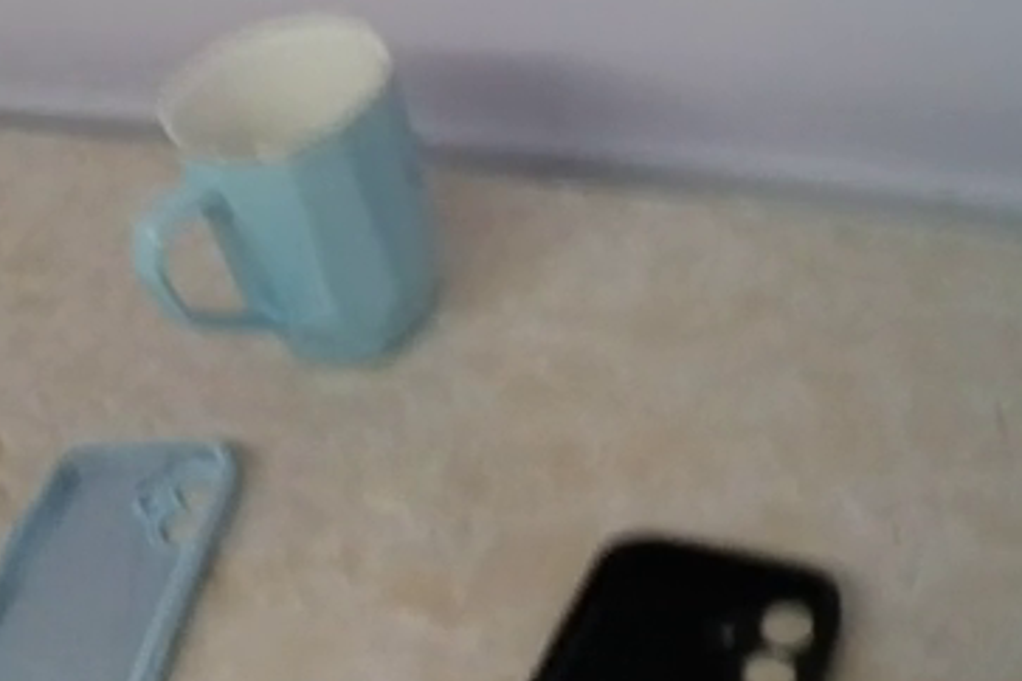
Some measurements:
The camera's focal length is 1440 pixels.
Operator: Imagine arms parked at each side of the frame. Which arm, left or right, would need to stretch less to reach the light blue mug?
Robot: left
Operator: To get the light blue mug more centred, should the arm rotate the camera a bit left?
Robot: yes
